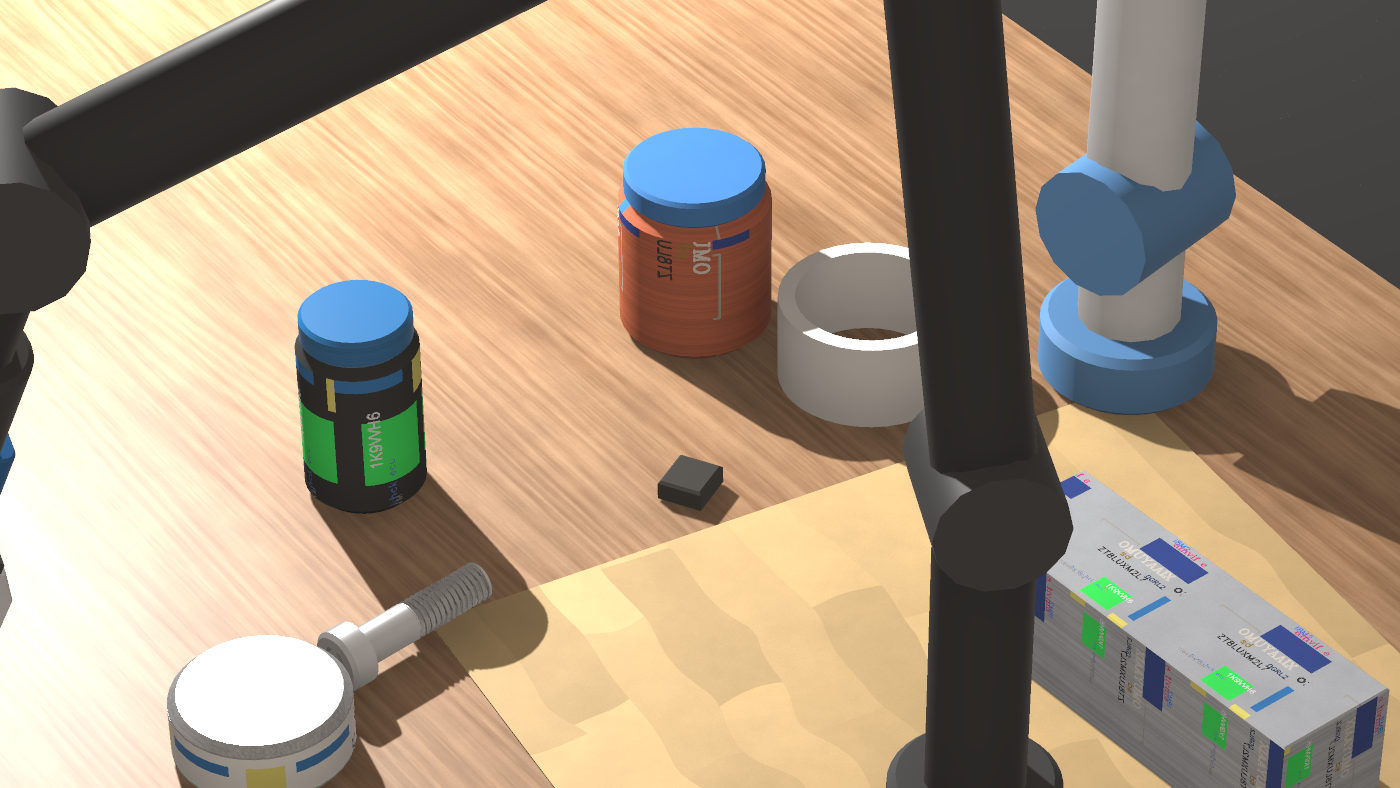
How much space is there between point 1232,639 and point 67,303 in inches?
26.74

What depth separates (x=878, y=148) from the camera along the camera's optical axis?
2435 mm

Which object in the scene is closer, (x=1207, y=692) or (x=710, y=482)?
(x=1207, y=692)

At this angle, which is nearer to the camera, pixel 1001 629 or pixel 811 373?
pixel 1001 629

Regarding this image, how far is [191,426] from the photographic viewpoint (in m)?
2.240

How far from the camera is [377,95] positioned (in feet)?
8.140

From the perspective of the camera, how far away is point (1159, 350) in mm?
2225

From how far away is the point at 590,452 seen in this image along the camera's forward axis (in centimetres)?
222.0

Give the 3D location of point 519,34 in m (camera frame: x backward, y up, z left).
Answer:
(-2.531, 0.205, 0.103)

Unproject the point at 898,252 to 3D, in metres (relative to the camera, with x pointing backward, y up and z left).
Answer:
(-2.273, 0.073, -0.102)

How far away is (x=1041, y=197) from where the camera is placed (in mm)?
2201

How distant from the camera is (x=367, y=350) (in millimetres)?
2119

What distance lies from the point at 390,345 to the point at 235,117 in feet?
1.560

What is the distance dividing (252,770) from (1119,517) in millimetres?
417

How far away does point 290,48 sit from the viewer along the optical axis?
1.650 metres

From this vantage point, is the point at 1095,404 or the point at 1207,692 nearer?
the point at 1207,692

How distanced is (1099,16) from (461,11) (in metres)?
0.563
